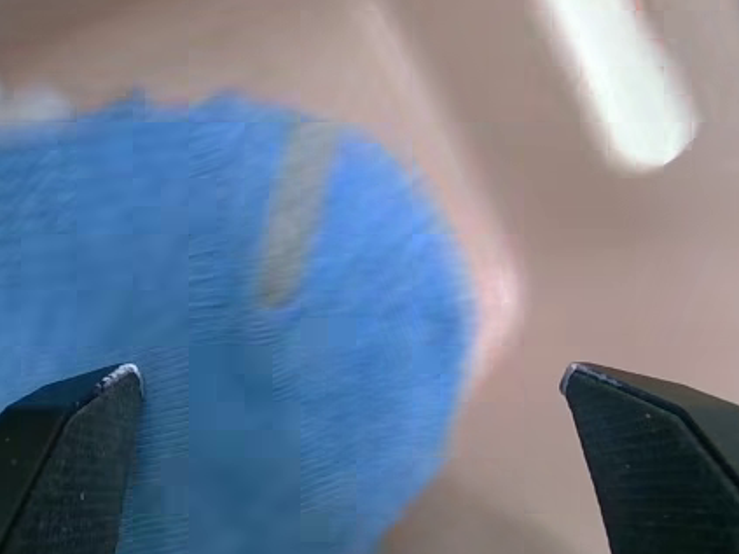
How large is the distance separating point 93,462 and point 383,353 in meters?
0.052

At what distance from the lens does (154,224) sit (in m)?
0.103

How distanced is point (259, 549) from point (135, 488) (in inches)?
0.89

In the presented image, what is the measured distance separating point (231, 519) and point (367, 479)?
0.078ft

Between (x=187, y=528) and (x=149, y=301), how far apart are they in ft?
0.113

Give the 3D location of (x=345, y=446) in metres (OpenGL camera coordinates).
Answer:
(-0.004, -0.028, -0.110)

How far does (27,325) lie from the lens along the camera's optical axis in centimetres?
9.5

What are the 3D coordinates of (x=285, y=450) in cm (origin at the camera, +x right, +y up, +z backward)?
(-1.3, -2.7, -10.5)

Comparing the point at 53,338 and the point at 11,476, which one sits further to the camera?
the point at 53,338

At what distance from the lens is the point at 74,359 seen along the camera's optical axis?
96mm

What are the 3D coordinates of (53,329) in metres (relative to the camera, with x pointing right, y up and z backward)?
(-0.046, -0.008, -0.096)

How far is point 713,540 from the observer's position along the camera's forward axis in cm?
7.0

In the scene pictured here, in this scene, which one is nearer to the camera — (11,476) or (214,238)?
(11,476)

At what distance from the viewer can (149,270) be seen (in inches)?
3.99

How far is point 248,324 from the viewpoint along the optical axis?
0.344 feet

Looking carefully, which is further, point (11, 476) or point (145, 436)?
point (145, 436)

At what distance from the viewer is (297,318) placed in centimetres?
10.8

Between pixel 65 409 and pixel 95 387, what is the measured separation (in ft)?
0.036

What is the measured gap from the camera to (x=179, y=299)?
4.01 inches

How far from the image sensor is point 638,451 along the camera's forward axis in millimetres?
85
